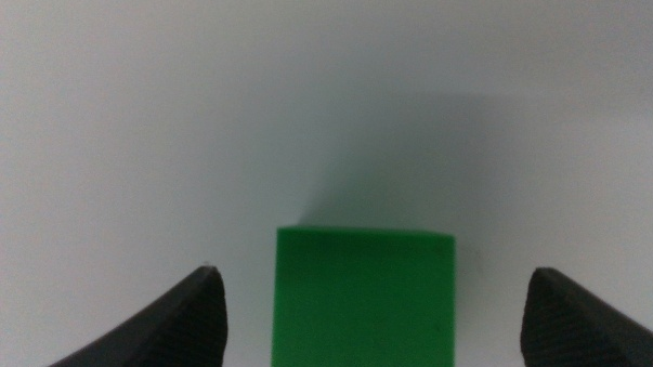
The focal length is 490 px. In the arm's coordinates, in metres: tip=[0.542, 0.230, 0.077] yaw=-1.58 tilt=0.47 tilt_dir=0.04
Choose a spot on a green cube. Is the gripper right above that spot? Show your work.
Green cube: at (364, 297)
Spot straight below the gripper: (371, 296)
Offset right in the image ≈ -0.002 m
Offset up in the image ≈ 0.000 m
Image right, in the arm's axes = (cos(yaw), sin(yaw)) = (cos(-1.58), sin(-1.58)) = (-0.009, -1.000)
Image up, in the arm's axes = (-sin(yaw), cos(yaw)) = (1.000, -0.009)
Move = offset right × image right + offset up × image up = -0.002 × (-0.009, -1.000) + 0.000 × (1.000, -0.009) = (0.000, 0.002) m
Goal = tip + move = (0.542, 0.230) + (0.000, 0.002) = (0.542, 0.232) m
Length of the move = √(0.000² + 0.002²) = 0.002 m
Lined up (within 0.02 m)? 0.002 < 0.02, so yes
